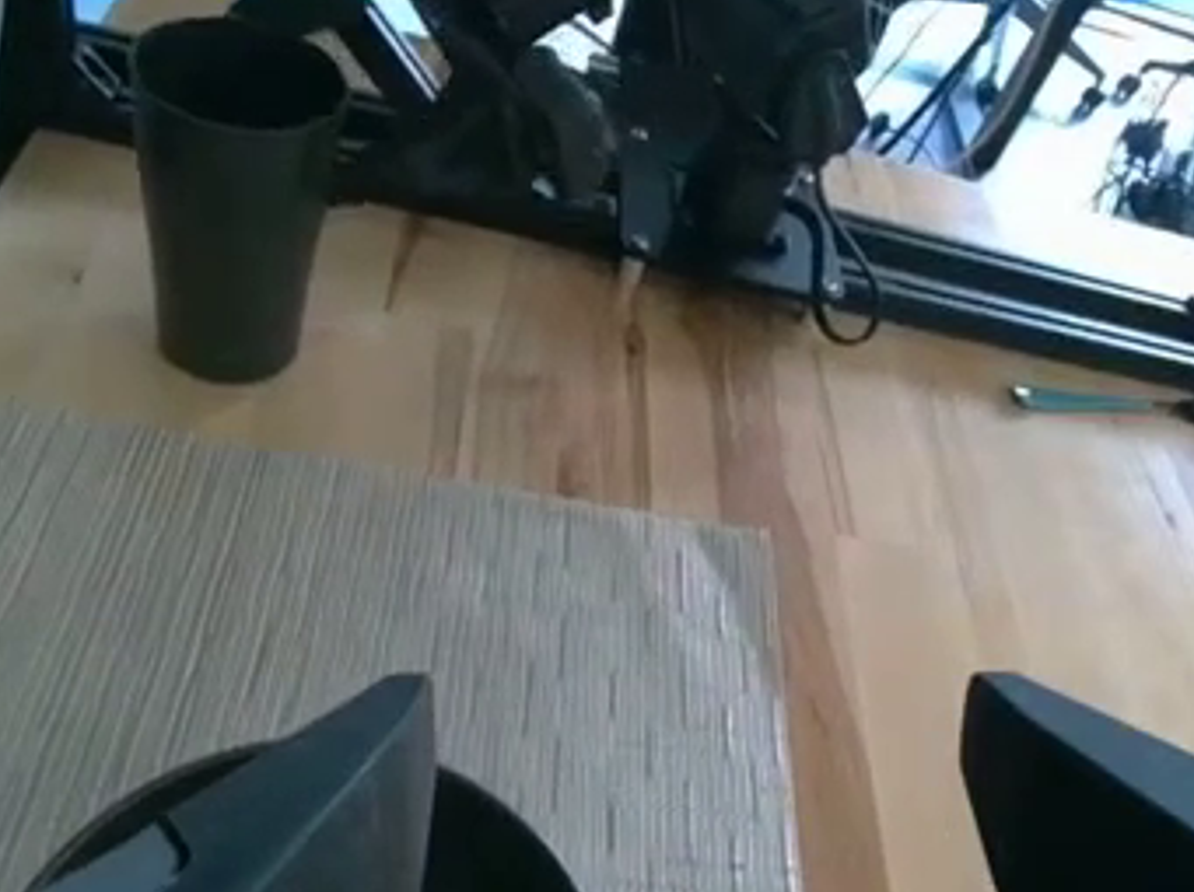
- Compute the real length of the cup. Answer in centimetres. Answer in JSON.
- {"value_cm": 14.6}
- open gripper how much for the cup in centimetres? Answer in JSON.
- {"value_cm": 7.1}
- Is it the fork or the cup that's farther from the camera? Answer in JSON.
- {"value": "fork"}
